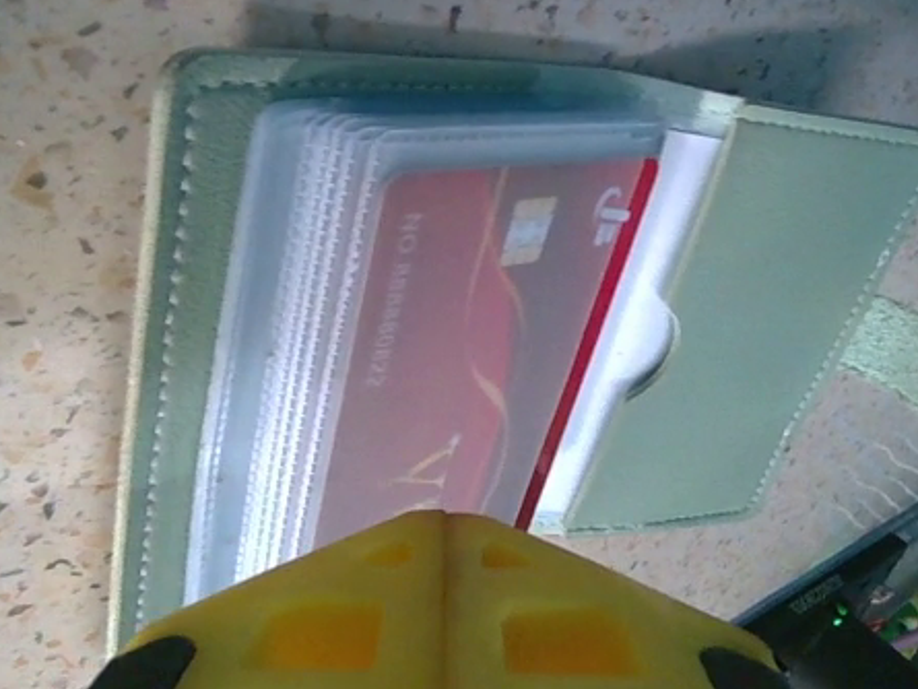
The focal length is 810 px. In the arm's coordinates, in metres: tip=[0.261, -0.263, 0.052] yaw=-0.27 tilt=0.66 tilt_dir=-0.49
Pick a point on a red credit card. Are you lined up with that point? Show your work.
Red credit card: pixel (477, 347)
Where the gripper would land, going straight down: (325, 417)
Gap right in the image ≈ 0.025 m
Gap up in the image ≈ 0.001 m
Image right, in the arm's axes = (cos(yaw), sin(yaw)) = (cos(-0.27), sin(-0.27)) = (0.964, -0.267)
Image up, in the arm's axes = (-sin(yaw), cos(yaw)) = (0.267, 0.964)
Move = gap right * image right + gap up * image up = 0.025 * (0.964, -0.267) + 0.001 * (0.267, 0.964) = (0.024, -0.006) m
New position = tip + move = (0.261, -0.263) + (0.024, -0.006) = (0.285, -0.269) m
Length of the move = sqrt(0.024^2 + (-0.006)^2) = 0.025 m
Lined up (within 0.02 m)? 0.025 >= 0.02, so no
